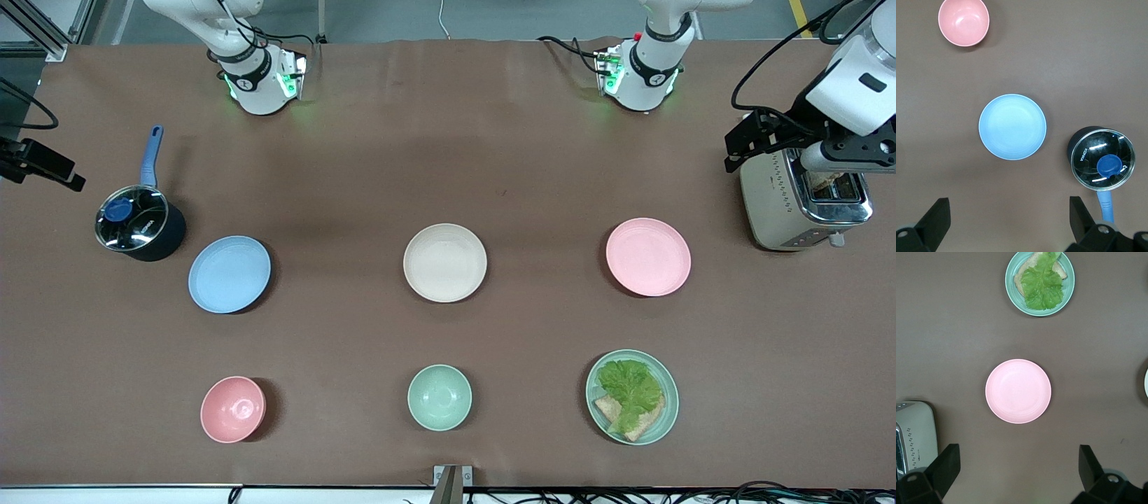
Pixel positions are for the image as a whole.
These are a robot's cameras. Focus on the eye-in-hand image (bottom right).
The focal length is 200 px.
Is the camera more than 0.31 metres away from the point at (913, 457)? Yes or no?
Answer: yes
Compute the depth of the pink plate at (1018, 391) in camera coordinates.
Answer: ~0.640 metres
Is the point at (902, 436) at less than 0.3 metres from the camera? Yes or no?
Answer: no
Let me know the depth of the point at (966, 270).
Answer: ~0.607 metres
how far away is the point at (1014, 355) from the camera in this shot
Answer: ~0.631 metres
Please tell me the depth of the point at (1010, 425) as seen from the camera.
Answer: ~0.657 metres
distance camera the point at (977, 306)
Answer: ~0.618 metres
